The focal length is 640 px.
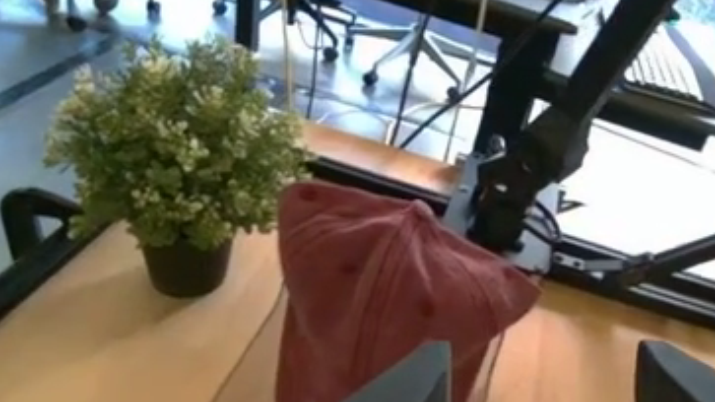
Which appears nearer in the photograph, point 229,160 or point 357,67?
point 229,160

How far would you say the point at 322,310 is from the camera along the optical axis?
428 mm

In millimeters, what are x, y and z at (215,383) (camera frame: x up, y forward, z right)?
(-147, 526, -112)

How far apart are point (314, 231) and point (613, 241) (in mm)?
522

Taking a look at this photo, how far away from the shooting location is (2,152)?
2246mm

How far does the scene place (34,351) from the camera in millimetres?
529

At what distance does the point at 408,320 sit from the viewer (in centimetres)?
39.6

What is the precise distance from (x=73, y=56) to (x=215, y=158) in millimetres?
2682

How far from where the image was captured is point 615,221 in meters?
0.86

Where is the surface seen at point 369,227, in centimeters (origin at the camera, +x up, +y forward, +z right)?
(-1.7, 41.4, 0.9)

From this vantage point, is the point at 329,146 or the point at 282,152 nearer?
the point at 282,152

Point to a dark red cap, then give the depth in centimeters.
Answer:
(377,302), 40.1 centimeters

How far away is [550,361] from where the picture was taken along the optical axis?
1.951ft

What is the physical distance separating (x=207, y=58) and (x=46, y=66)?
2.55m

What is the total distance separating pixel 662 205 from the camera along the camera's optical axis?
36.00 inches

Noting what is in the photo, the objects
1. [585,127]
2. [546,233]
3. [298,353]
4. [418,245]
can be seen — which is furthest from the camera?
[546,233]

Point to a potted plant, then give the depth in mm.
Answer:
[180,144], 470 mm

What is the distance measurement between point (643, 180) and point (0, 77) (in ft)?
7.99

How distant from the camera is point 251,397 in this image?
51.8cm
